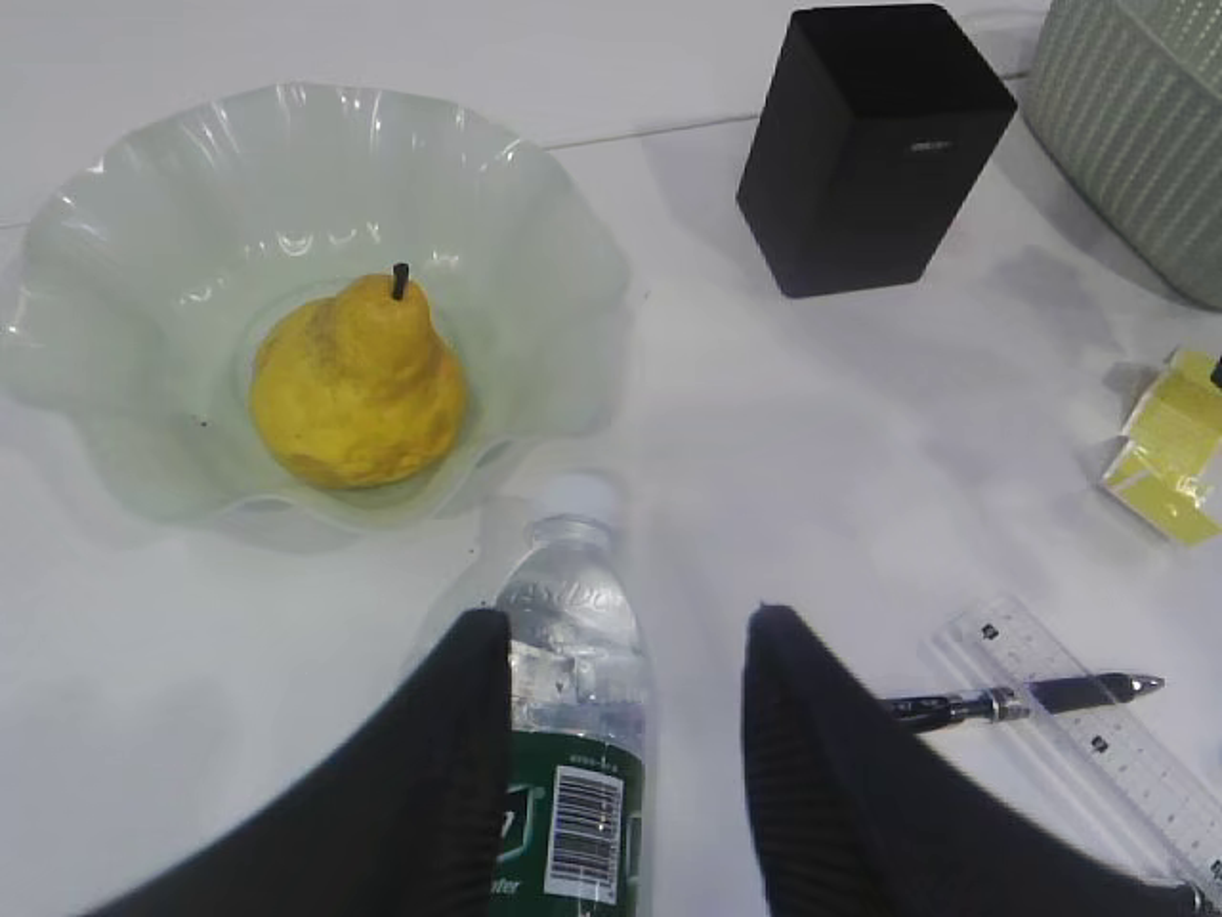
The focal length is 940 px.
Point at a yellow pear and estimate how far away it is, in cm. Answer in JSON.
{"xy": [358, 390], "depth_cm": 30.8}
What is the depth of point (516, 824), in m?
0.24
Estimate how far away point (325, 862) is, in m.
0.07
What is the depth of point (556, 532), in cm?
31.5
